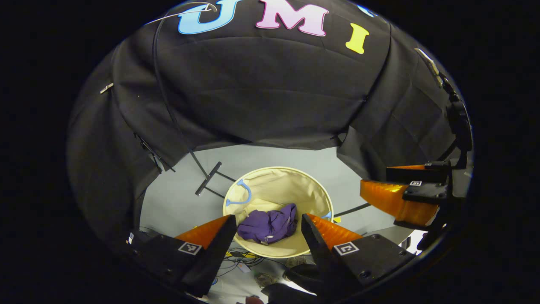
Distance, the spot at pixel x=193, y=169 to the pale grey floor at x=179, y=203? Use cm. ~35.4 centimetres
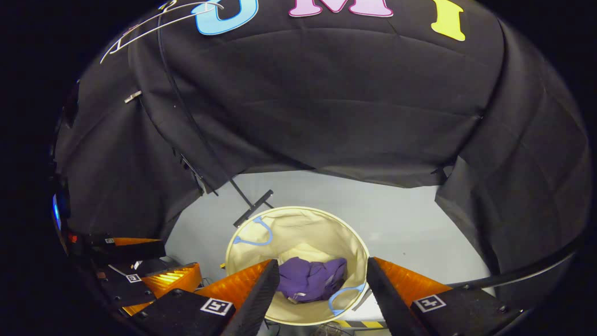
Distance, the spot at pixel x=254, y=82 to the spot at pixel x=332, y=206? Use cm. ~83.9 centimetres
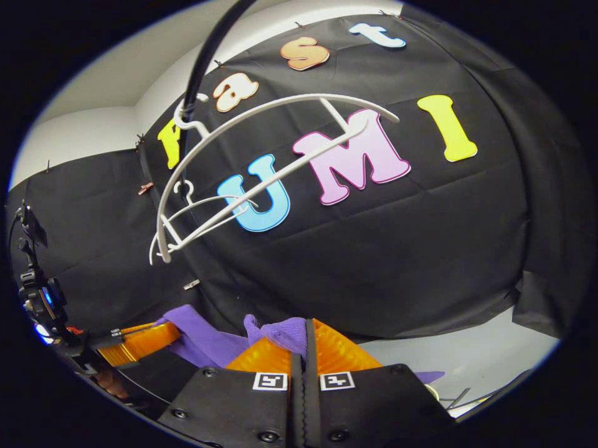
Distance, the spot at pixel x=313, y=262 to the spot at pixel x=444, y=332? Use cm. ~93.8 centimetres
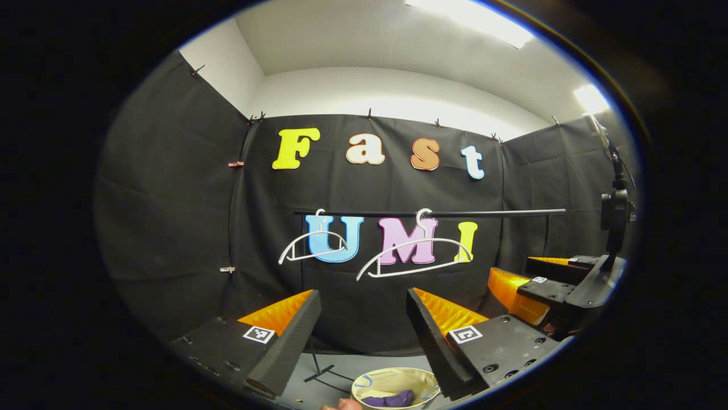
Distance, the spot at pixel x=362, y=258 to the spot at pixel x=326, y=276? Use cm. ~23.4 centimetres
